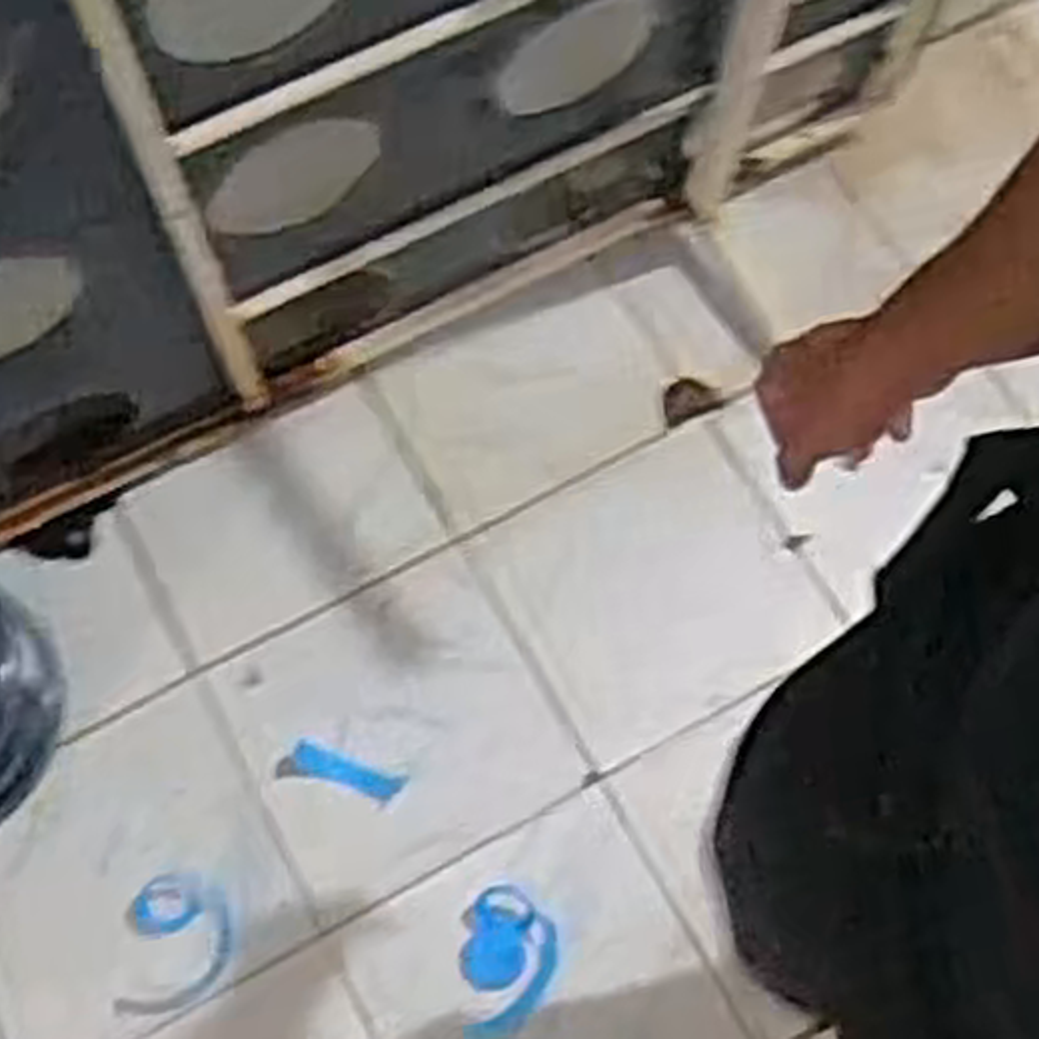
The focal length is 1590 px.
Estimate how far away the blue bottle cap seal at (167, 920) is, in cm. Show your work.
Edge pixels: (173, 873), (173, 1013)
Real size ≈ 13.1 cm
Size in the image = 1013 − 873 = 140 px
Depth = focal length × real size ÷ size in the image = 1590 × 13.1 ÷ 140 = 148.8 cm
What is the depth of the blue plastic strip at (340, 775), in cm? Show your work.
Edge pixels: (282, 756), (403, 787)
Real size ≈ 12.2 cm
Size in the image = √((403 − 282)² + (787 − 756)²) = 125 px
Depth = focal length × real size ÷ size in the image = 1590 × 12.2 ÷ 125 = 155.2 cm
